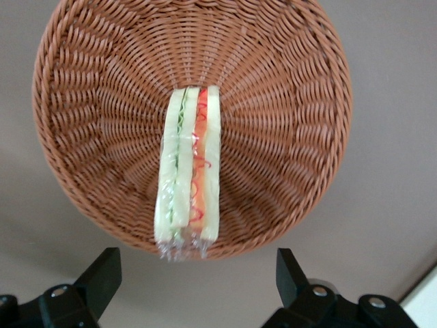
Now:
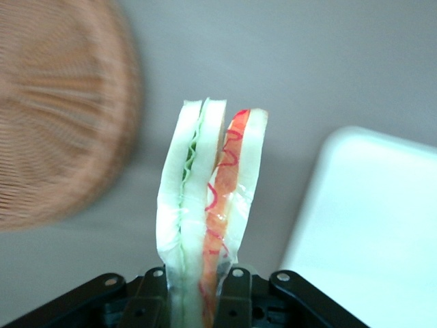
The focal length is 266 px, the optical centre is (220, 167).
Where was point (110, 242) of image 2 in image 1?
[231, 268]
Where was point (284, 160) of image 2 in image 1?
[414, 235]
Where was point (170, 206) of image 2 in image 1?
moved
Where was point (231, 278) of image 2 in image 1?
on the gripper
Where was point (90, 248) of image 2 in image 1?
[211, 269]
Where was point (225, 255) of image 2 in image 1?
moved
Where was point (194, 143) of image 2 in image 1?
moved
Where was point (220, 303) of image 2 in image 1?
on the gripper
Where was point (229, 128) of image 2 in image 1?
moved
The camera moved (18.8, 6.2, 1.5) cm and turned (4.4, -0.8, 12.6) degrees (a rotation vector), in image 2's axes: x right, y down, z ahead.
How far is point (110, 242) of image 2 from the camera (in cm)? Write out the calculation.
Match in image 1: (231, 268)
Lens distortion: small
Without the rotation = (231, 268) rotated by (-4.4, 0.8, -12.6) degrees = (260, 287)
Shift in x = 260 − 110 = 150 px
Pixels from centre = 260 − 220 = 40 px
Depth = (focal length × move right − pixels from centre × move ahead) ÷ shift = (266 × 18.8 − 40 × 1.5) ÷ 150 = (5000.8 − 60) ÷ 150 = 4940.8 ÷ 150 = 32.9 cm
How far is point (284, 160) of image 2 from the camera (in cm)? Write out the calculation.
Match in image 1: (414, 235)
Lens distortion: small
Without the rotation = (414, 235) rotated by (-4.4, 0.8, -12.6) degrees = (436, 212)
Shift in x = 436 − 284 = 152 px
Pixels from centre = 436 − 220 = 216 px
Depth = (focal length × move right − pixels from centre × move ahead) ÷ shift = (266 × 18.8 − 216 × 1.5) ÷ 152 = (5000.8 − 324) ÷ 152 = 4676.8 ÷ 152 = 30.8 cm
